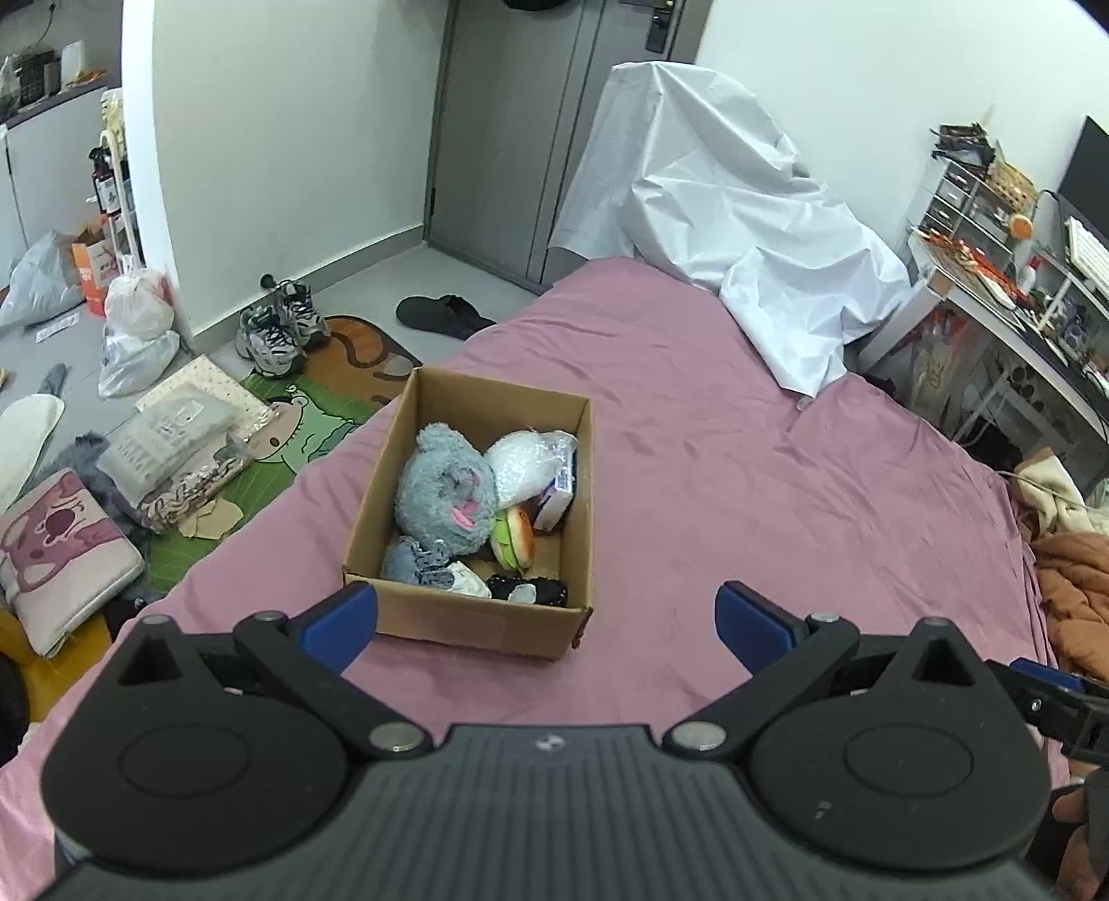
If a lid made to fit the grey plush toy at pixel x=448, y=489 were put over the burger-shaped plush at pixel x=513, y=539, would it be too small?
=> no
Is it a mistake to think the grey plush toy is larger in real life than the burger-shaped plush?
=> no
